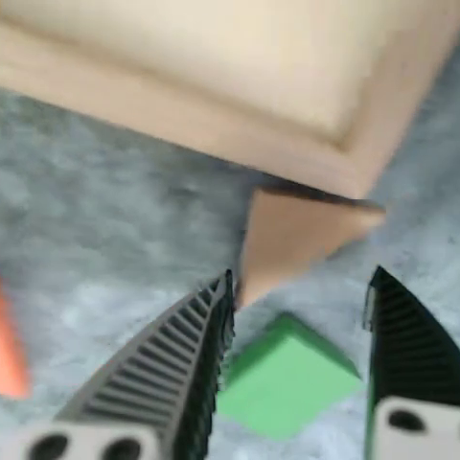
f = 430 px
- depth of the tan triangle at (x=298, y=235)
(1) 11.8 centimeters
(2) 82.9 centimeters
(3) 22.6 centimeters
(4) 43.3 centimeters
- 1
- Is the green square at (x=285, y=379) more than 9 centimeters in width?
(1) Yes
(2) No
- 2
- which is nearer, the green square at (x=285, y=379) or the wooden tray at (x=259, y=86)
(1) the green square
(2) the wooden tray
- 2
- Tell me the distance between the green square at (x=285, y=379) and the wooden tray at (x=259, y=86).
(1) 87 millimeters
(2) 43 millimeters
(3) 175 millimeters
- 1
